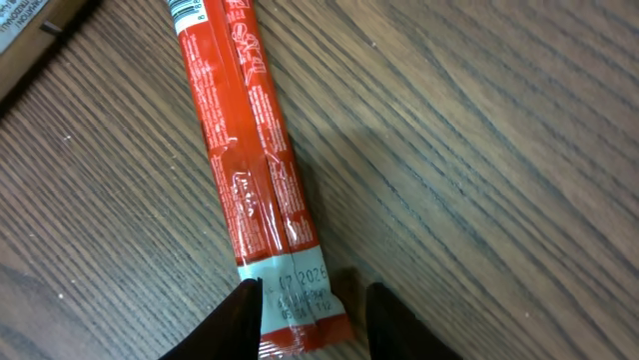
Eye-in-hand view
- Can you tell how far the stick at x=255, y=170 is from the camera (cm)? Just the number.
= 11.0
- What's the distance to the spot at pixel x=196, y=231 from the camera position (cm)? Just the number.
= 11.8
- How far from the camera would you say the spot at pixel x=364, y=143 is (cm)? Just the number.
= 11.5
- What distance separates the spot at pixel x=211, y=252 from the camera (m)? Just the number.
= 0.117
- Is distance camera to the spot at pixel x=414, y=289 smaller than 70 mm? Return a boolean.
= False
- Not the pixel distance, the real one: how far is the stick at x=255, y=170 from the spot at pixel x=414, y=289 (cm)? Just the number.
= 6.9
